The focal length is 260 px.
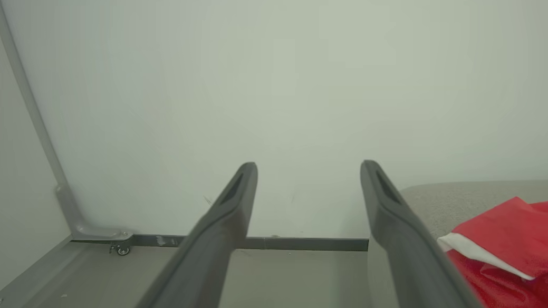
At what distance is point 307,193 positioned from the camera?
2.582ft

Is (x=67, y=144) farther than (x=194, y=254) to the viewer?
Yes

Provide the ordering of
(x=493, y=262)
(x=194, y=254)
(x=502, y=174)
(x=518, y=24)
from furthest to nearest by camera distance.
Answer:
(x=502, y=174) → (x=518, y=24) → (x=493, y=262) → (x=194, y=254)

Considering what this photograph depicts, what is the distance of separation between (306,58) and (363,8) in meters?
0.164

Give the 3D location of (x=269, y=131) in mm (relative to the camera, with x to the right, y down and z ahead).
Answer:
(-12, -62, 732)

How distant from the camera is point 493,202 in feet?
1.318

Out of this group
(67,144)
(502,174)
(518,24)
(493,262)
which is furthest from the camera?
(67,144)

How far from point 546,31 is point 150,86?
3.185 feet

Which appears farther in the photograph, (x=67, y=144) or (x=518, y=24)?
(x=67, y=144)

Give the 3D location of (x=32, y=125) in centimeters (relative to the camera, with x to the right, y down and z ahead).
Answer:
(-74.4, -8.7, 83.7)

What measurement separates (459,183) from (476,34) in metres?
0.343

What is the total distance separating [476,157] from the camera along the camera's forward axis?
25.60 inches

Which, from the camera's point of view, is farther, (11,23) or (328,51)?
(11,23)

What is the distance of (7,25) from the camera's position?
0.752 m

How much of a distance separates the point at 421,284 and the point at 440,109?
2.274 ft

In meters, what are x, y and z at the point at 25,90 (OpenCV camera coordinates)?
(-0.744, -0.189, 0.811)

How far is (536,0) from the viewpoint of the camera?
0.498m

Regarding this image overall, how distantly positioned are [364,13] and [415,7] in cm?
11.1

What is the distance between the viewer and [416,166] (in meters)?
0.691

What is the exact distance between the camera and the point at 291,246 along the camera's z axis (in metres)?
0.867

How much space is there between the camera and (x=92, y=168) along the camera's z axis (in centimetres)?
89.1

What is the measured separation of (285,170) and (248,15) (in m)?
0.415

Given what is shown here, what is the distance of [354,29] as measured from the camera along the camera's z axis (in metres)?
0.593
